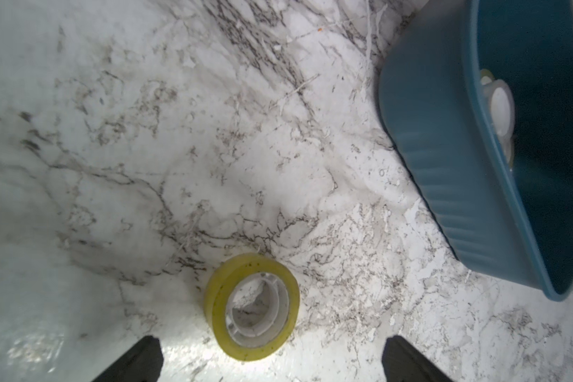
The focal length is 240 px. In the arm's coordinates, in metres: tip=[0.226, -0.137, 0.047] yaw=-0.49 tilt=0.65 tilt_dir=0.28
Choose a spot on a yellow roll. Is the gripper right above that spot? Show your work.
Yellow roll: at (247, 347)
Going straight down, the gripper lands at: (234, 309)
Error right in the image ≈ 0.002 m
Error up in the image ≈ -0.012 m
Image right, in the arm's axes = (cos(yaw), sin(yaw)) = (cos(-0.49), sin(-0.49)) = (0.882, -0.471)
Image up, in the arm's axes = (-sin(yaw), cos(yaw)) = (0.471, 0.882)
Move = error right × image right + error up × image up = 0.002 × (0.882, -0.471) + (-0.012) × (0.471, 0.882) = (-0.004, -0.012) m
Goal = tip + move = (0.226, -0.137) + (-0.004, -0.012) = (0.222, -0.149) m
Distance to move = √((-0.004)² + (-0.012)²) = 0.013 m
Lined up (within 0.02 m)? 0.013 < 0.02, so yes
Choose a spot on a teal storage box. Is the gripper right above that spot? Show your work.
Teal storage box: at (512, 217)
Going straight down, the gripper lands at: (234, 309)
Error right in the image ≈ 0.157 m
Error up in the image ≈ 0.045 m
Image right, in the arm's axes = (cos(yaw), sin(yaw)) = (cos(-0.49), sin(-0.49)) = (0.882, -0.471)
Image up, in the arm's axes = (-sin(yaw), cos(yaw)) = (0.471, 0.882)
Move = error right × image right + error up × image up = 0.157 × (0.882, -0.471) + 0.045 × (0.471, 0.882) = (0.160, -0.034) m
Goal = tip + move = (0.226, -0.137) + (0.160, -0.034) = (0.386, -0.171) m
Distance to move = √(0.160² + (-0.034)²) = 0.164 m
Lined up (within 0.02 m)? 0.164 ≥ 0.02, so no
